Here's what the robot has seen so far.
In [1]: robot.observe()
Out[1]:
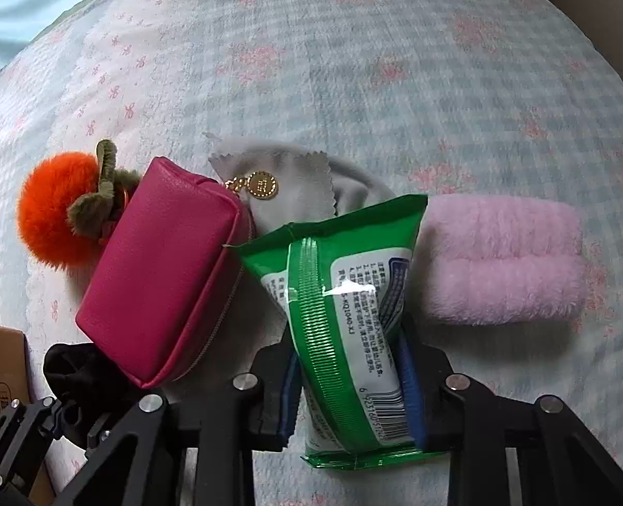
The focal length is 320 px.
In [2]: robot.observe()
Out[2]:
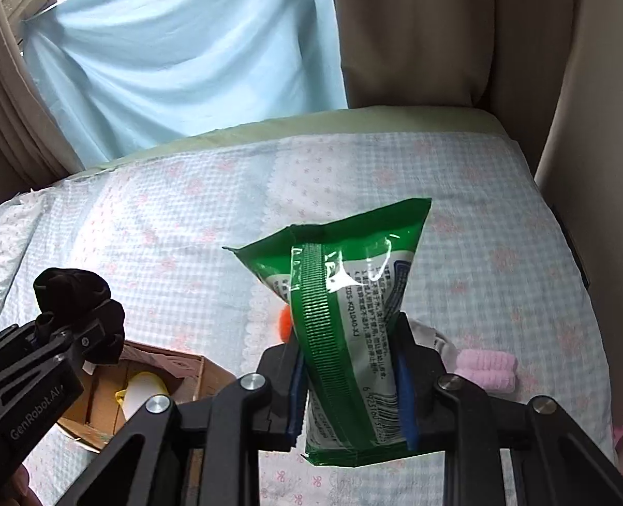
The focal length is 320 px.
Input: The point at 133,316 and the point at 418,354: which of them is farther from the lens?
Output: the point at 133,316
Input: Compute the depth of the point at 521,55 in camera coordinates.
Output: 0.512 metres
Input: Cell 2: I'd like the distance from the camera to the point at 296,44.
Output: 0.800 metres
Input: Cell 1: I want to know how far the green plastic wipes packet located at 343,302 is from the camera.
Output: 0.092 metres
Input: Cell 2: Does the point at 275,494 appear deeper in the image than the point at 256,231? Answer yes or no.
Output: no
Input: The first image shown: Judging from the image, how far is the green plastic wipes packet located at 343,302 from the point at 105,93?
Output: 0.285 metres
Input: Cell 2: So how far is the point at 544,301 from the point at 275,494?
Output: 0.457 metres
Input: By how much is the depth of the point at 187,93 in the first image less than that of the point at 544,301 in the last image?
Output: 0.171 metres
